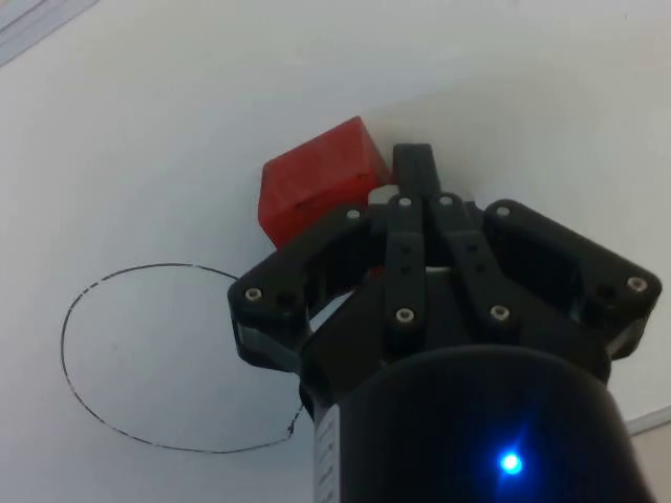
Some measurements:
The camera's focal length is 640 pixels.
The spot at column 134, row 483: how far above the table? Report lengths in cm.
0.0 cm
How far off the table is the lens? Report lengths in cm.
25.6 cm
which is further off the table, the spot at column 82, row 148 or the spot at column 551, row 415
the spot at column 551, row 415
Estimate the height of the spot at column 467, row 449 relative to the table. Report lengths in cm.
19.2 cm
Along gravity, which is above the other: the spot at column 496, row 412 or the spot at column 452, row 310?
the spot at column 496, row 412
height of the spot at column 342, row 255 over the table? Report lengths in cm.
10.8 cm
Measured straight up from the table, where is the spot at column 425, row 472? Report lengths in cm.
19.5 cm
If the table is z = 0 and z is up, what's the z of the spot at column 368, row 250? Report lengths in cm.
10.1 cm
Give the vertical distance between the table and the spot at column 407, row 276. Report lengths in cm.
14.0 cm
